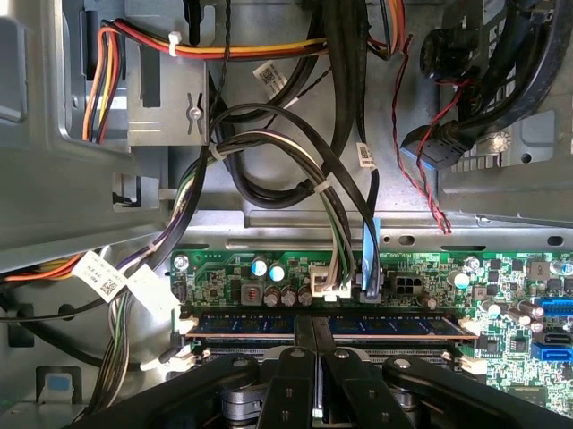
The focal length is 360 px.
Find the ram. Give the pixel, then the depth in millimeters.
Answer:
(403, 325), 181 millimeters

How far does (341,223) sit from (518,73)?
0.08 metres

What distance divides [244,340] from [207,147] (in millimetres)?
94

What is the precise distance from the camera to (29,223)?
91mm

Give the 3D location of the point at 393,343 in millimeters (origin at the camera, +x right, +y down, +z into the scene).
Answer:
(54, 64, 179)

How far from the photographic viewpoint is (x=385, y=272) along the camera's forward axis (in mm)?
192

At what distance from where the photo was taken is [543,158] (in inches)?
4.53

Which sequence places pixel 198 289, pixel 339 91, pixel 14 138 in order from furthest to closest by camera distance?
1. pixel 198 289
2. pixel 339 91
3. pixel 14 138

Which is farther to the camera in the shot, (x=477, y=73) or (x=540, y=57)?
(x=477, y=73)

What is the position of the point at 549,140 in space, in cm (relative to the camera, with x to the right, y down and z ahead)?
(8.4, -2.5, 11.2)

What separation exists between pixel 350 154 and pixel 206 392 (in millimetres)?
146

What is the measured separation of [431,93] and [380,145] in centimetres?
4.0

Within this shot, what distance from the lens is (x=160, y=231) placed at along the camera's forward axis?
0.549 feet

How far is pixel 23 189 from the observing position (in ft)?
0.29

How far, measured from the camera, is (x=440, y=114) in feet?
0.47

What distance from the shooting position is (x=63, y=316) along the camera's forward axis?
0.20 meters

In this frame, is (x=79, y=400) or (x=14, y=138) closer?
(x=14, y=138)

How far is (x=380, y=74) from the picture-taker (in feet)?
0.64
